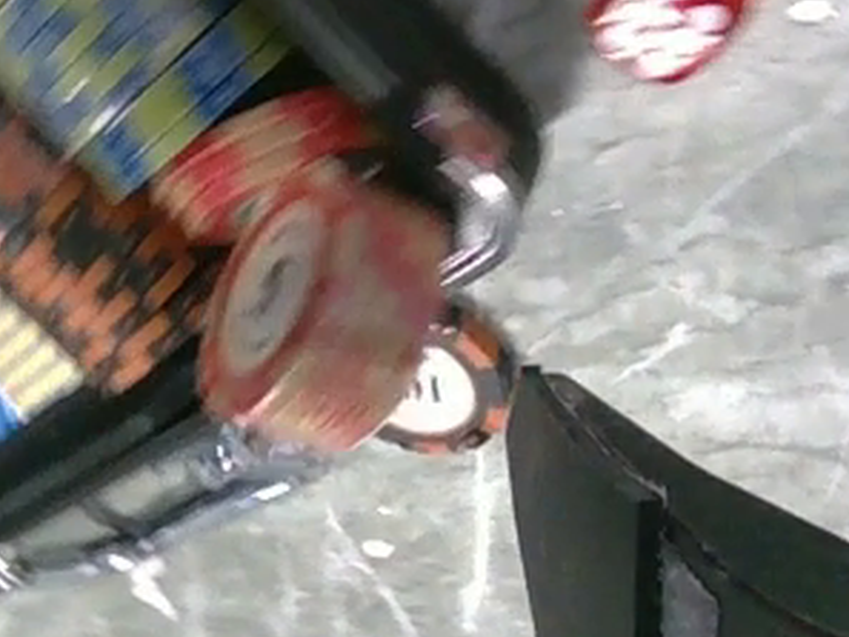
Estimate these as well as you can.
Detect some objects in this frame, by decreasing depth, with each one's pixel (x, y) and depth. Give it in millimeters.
- black poker chip: [458, 401], 252 mm
- red poker chip: [318, 318], 167 mm

